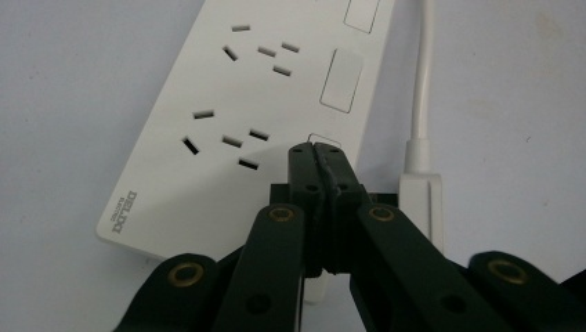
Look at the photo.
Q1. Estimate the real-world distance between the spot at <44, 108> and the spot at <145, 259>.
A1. Around 8.2 centimeters.

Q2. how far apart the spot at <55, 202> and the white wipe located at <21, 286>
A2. I can't find the white wipe in this picture.

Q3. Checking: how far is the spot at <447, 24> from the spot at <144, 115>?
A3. It comes to 18.3 centimeters.

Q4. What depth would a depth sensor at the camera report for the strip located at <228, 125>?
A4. Its depth is about 12.0 centimeters.

